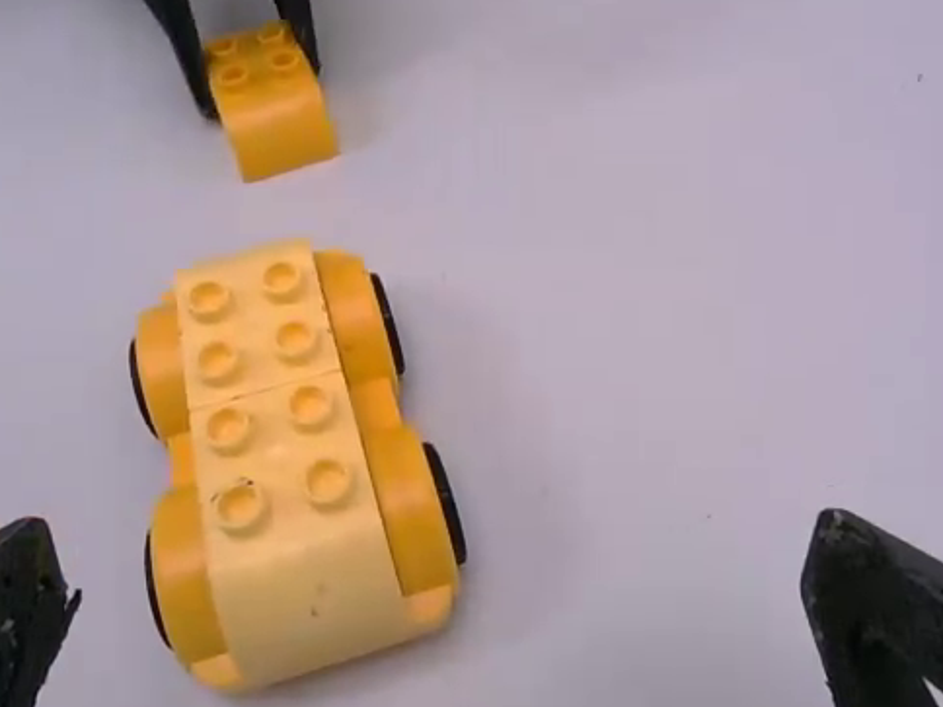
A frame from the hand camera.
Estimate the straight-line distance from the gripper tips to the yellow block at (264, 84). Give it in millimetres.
180
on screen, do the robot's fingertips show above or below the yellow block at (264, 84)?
Below.
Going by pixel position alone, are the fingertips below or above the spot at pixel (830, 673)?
Above.
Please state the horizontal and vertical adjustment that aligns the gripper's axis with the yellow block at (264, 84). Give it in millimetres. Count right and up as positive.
[-53, 23]
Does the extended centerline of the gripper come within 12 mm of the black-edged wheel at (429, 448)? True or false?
False.
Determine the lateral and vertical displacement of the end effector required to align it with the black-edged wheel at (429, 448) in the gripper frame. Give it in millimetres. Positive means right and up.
[-1, -30]
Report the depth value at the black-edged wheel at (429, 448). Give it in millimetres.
161
